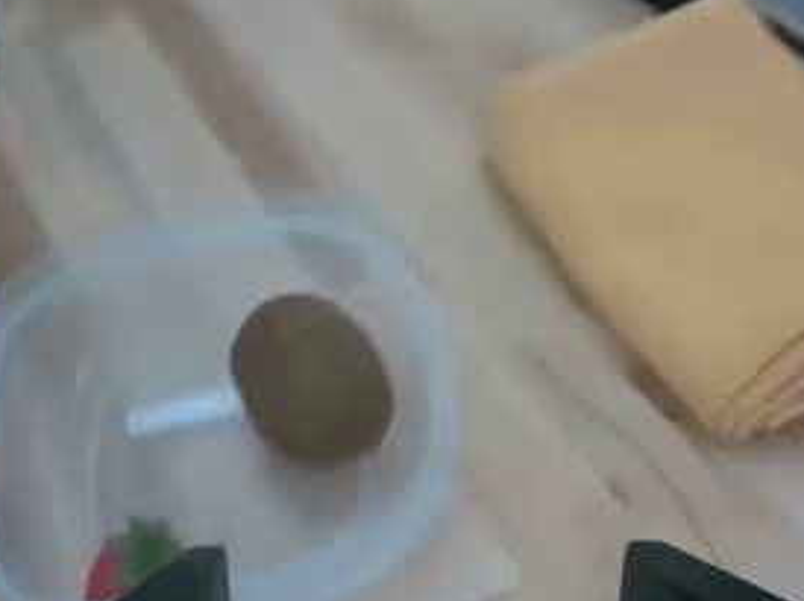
The span of the brown fruit at (x=306, y=362) from edge to edge is 0.048 metres.
